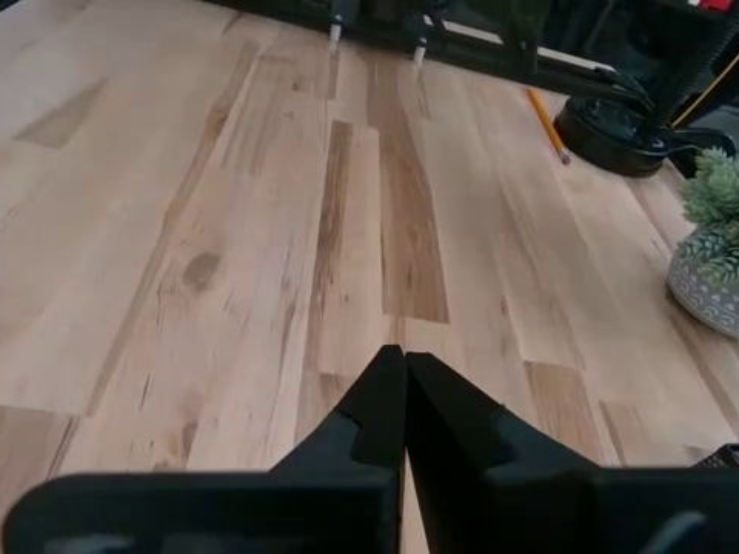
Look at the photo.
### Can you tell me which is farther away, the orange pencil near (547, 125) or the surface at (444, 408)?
The farther one is the orange pencil near (547, 125).

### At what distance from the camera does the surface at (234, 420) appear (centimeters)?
Maybe 22.9 cm.

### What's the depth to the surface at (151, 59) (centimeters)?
I'd say 45.5 cm.

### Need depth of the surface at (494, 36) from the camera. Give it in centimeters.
Around 68.5 cm.

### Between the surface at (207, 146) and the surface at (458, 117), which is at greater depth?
That would be the surface at (458, 117).

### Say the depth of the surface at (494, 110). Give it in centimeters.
That's 56.7 cm.

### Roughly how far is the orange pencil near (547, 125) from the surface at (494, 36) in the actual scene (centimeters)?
That's roughly 20.1 cm.

